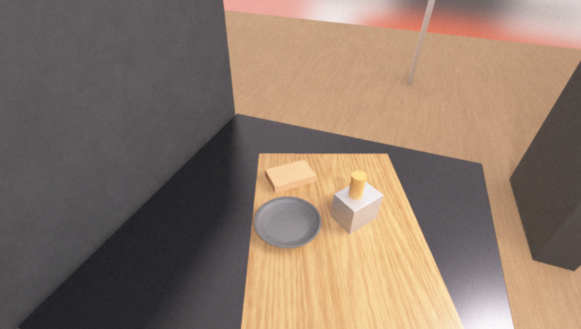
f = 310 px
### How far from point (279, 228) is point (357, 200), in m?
0.19m.

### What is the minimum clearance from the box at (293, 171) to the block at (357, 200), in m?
0.12m.

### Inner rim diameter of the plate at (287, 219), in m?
0.14m.

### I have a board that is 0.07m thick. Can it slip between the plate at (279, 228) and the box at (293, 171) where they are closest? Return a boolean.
False

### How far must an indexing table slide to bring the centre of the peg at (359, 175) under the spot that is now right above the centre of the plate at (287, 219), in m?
0.15m.

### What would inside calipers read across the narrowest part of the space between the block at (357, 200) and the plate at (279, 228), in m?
0.03m.

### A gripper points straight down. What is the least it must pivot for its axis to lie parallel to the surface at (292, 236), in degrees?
90°.

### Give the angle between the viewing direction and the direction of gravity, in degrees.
52°.

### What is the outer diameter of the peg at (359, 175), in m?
0.03m.

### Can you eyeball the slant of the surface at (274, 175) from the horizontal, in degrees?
1°.

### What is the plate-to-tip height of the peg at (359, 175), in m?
0.06m.

